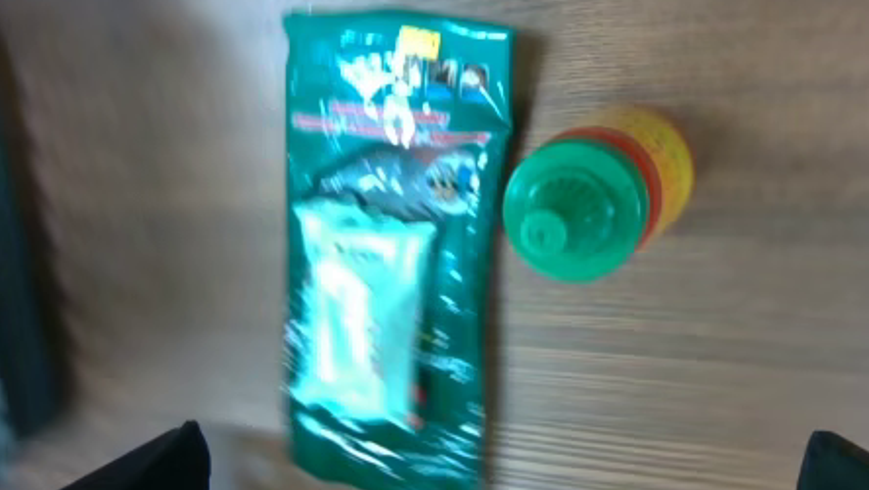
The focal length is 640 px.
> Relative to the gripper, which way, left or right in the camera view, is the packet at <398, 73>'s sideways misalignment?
left
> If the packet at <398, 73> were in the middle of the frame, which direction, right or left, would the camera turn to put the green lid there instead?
right
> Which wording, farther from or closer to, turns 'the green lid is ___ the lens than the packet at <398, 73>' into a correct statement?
closer to
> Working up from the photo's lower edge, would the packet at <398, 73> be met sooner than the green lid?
no
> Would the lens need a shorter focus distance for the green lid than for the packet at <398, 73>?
yes
